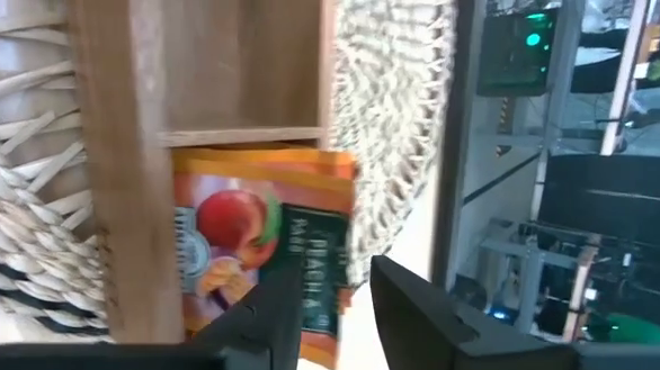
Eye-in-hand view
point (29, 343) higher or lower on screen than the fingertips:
lower
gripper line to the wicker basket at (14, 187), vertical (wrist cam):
20 millimeters up
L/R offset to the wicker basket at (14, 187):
103 millimeters left
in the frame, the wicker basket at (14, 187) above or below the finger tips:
above
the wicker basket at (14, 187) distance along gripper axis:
15 millimeters
